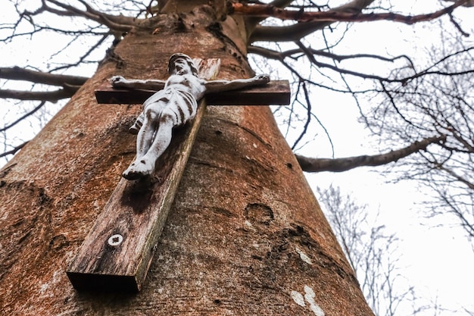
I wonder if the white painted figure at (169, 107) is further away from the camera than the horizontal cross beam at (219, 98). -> no
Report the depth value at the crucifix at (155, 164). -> roughly 75.4 centimeters
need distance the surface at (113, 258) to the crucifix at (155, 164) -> roughly 17.7 centimeters
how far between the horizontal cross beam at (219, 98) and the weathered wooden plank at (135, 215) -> roughly 39.2 centimeters
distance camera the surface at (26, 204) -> roughly 81.1 centimeters
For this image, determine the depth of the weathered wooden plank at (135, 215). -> roughly 67.4 centimeters
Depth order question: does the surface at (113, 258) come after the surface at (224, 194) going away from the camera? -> no
